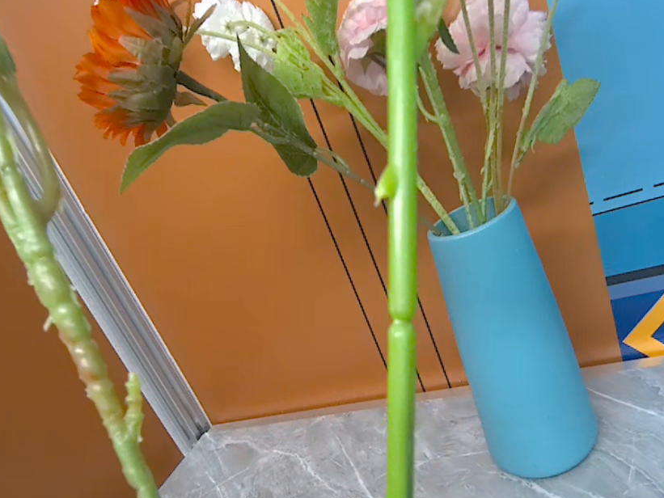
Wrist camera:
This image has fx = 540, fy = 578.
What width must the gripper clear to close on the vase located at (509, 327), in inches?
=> Around 3.3 in
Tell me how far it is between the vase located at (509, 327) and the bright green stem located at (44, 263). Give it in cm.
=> Around 33.1 cm
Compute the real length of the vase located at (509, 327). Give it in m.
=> Around 0.209 m
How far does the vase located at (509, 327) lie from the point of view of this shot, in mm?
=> Around 411 mm
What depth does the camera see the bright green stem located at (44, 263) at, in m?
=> Around 0.122 m
